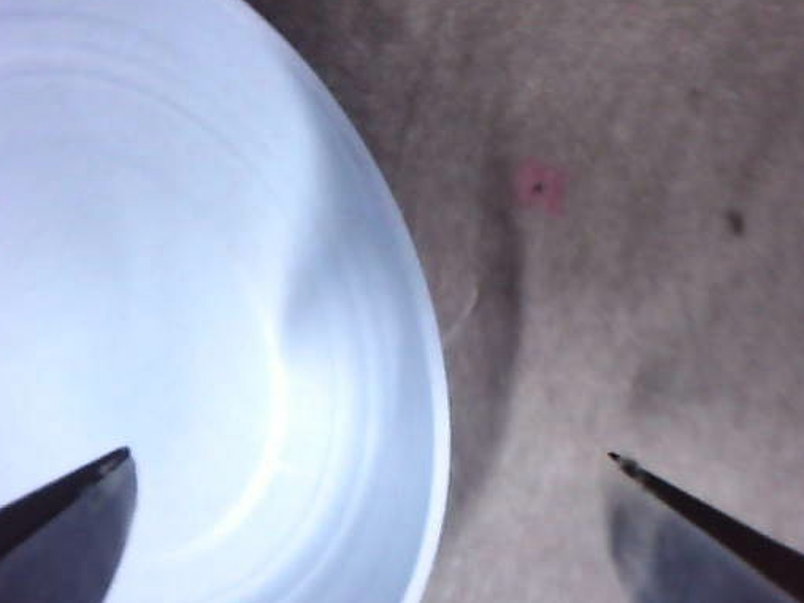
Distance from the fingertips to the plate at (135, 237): 8.8 centimeters.
